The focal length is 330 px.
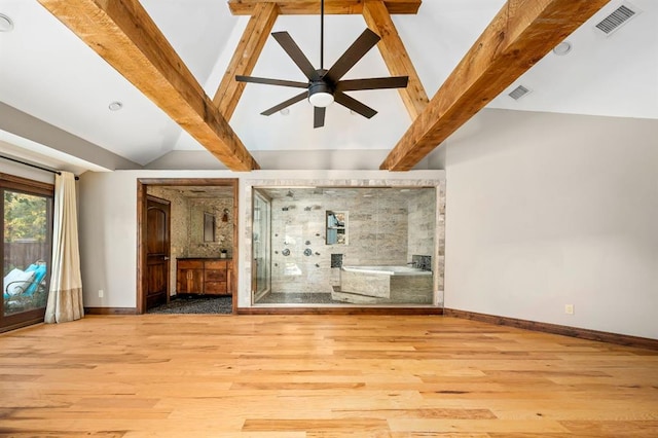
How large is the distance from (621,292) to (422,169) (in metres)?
3.03

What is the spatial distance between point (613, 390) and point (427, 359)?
1.45 m

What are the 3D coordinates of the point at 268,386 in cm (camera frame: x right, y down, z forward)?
(-49, 136, 268)

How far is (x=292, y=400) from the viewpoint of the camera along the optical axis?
2.45 metres

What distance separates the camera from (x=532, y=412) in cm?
230

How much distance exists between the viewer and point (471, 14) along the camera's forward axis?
10.9 feet

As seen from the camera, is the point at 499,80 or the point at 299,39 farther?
the point at 299,39

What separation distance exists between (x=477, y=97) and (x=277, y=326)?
360 cm

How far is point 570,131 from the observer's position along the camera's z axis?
13.6 ft

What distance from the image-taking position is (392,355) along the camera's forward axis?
133 inches

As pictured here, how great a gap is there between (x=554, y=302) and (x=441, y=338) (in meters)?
1.62

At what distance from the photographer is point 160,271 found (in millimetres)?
6242

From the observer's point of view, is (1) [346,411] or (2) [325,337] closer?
(1) [346,411]

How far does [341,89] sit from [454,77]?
87cm

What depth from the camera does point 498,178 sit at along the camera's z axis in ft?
15.3

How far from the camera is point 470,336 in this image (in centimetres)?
403

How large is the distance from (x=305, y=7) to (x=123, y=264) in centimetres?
450

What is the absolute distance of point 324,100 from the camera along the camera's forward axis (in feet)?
8.53

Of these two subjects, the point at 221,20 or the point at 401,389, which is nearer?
the point at 401,389

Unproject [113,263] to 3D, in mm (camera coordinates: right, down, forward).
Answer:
(-3361, 698, 5137)

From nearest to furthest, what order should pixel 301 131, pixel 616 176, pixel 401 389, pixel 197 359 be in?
pixel 401 389, pixel 197 359, pixel 616 176, pixel 301 131

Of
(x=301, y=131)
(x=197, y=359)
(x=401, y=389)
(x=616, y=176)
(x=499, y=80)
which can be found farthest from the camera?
(x=301, y=131)

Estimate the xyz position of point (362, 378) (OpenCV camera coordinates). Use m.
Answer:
(0.28, 1.36, 2.80)
